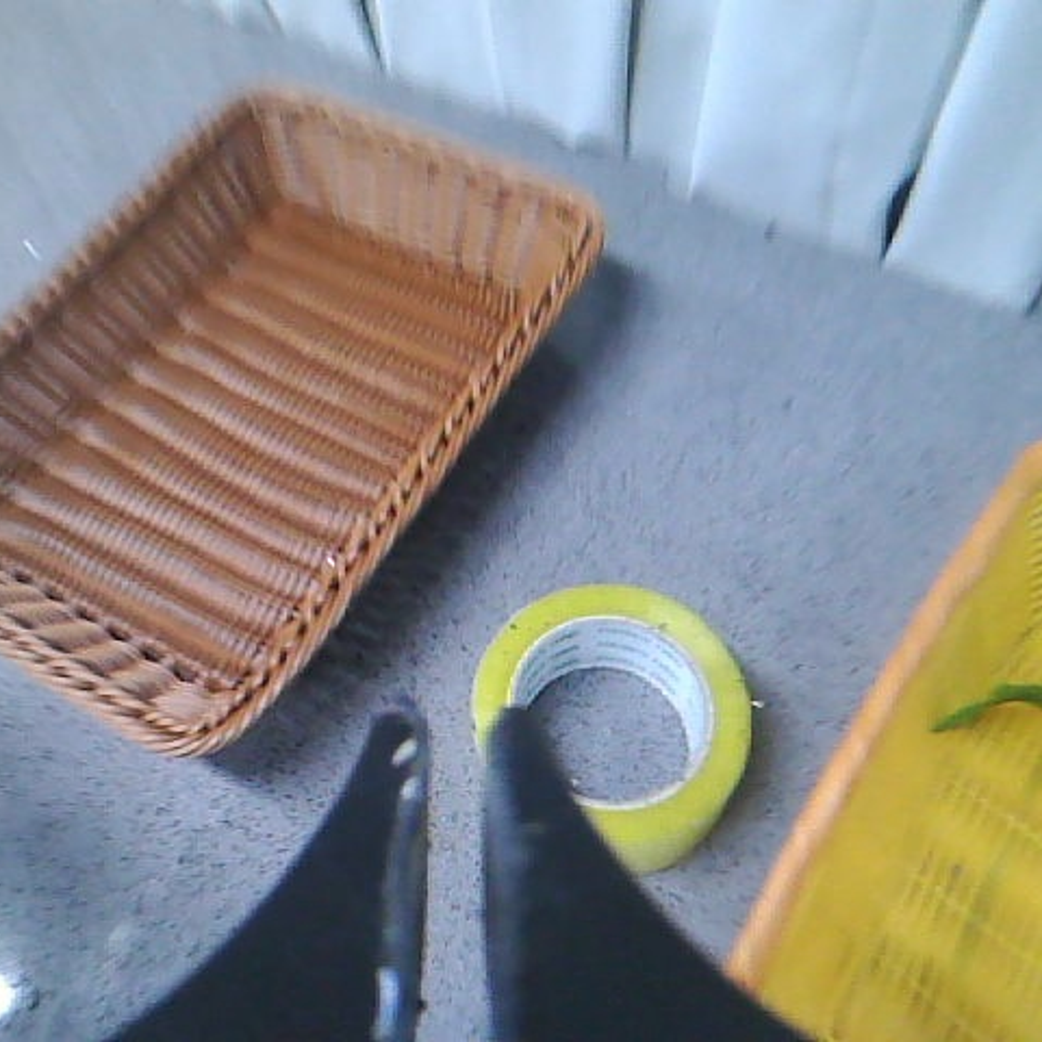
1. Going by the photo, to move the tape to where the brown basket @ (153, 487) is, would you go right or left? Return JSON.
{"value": "left"}
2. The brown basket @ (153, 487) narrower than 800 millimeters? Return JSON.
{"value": true}
